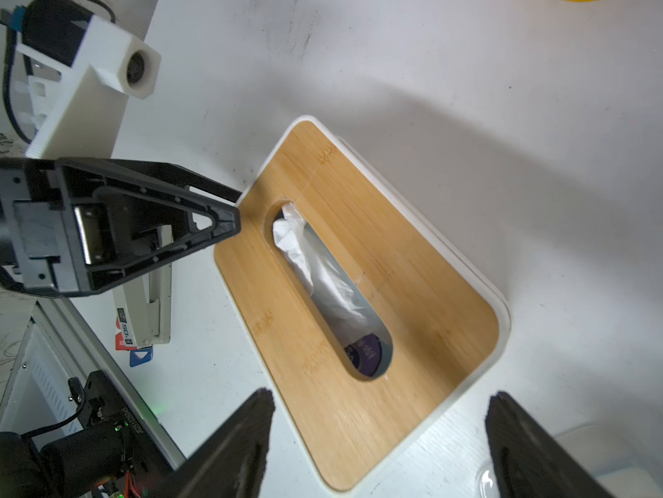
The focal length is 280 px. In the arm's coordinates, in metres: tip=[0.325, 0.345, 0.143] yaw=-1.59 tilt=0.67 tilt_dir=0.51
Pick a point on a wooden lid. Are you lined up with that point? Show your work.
Wooden lid: pixel (404, 302)
Spot straight below the gripper: (412, 365)
Error right in the picture ≈ -0.004 m
Error up in the picture ≈ 0.029 m
Picture right, in the arm's axes = (cos(yaw), sin(yaw)) = (cos(-1.59), sin(-1.59)) = (-0.019, -1.000)
Picture up, in the arm's axes = (-sin(yaw), cos(yaw)) = (1.000, -0.019)
Move = error right × picture right + error up × picture up = -0.004 × (-0.019, -1.000) + 0.029 × (1.000, -0.019) = (0.029, 0.003) m
Target = tip + move = (0.325, 0.345) + (0.029, 0.003) = (0.354, 0.348) m
Distance to move = √(0.029² + 0.003²) = 0.029 m
Lined up (within 0.02 m)? 0.029 ≥ 0.02, so no
